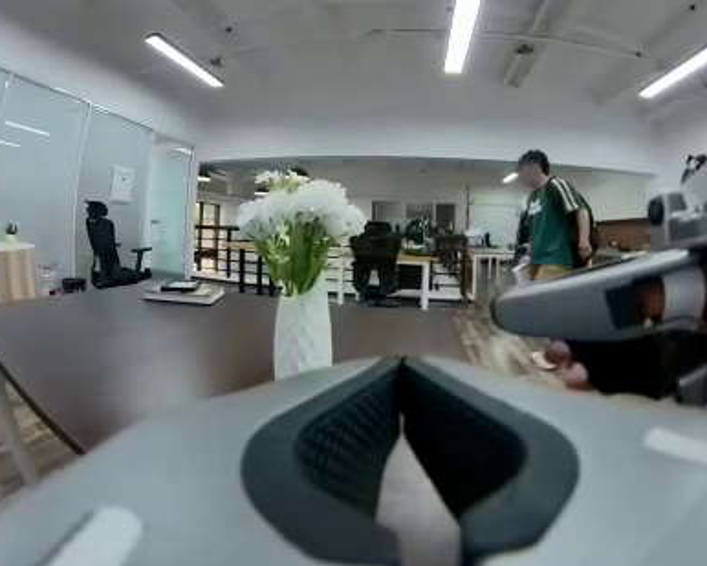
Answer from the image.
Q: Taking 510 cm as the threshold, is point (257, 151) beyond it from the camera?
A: No.
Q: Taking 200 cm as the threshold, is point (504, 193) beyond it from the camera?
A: Yes.
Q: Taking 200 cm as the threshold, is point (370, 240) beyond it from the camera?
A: Yes.
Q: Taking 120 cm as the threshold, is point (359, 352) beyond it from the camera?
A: No.
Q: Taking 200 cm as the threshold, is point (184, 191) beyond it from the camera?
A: Yes.
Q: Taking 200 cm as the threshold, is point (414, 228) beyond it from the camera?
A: Yes.
